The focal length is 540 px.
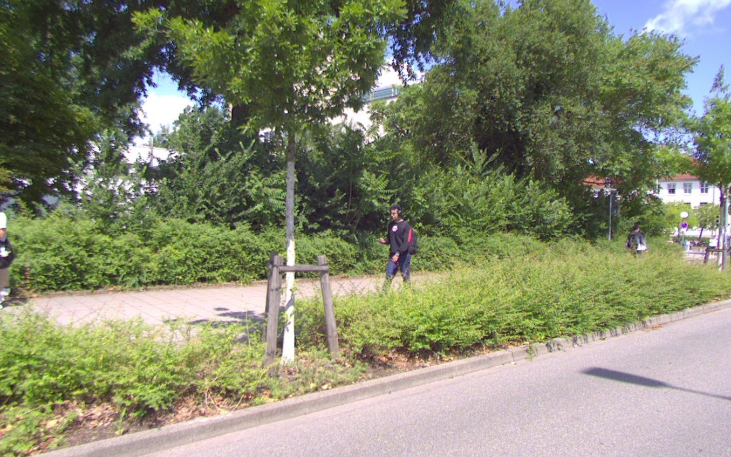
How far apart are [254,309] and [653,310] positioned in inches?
257

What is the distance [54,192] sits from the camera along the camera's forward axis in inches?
691

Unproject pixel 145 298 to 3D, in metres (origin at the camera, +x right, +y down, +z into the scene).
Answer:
(-3.75, 1.14, 8.92)

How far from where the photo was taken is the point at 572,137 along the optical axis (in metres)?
23.8

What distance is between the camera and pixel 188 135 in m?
11.8

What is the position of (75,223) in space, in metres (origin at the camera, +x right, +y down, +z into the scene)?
(-5.08, -0.08, 9.13)

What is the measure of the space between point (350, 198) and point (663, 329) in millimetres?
7630

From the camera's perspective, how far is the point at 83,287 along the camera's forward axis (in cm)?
924

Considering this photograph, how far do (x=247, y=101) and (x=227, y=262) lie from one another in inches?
248

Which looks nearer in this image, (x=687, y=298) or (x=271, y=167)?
(x=687, y=298)

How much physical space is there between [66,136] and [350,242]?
40.1 feet

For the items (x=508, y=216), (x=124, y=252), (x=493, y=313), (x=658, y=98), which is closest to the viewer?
(x=493, y=313)

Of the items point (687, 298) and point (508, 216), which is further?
point (508, 216)

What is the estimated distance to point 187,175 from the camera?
11.9 m

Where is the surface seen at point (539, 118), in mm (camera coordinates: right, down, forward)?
(7106, -4321, 22415)

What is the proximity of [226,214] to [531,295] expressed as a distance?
6.76 meters

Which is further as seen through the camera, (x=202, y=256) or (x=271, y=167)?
(x=271, y=167)

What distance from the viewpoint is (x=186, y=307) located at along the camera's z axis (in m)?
8.31

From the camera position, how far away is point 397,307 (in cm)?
618

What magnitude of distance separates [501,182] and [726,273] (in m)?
8.61

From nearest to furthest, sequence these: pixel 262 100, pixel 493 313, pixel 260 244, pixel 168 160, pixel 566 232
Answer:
pixel 262 100
pixel 493 313
pixel 260 244
pixel 168 160
pixel 566 232

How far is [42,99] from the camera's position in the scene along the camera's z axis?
1784cm

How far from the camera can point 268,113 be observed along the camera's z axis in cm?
516
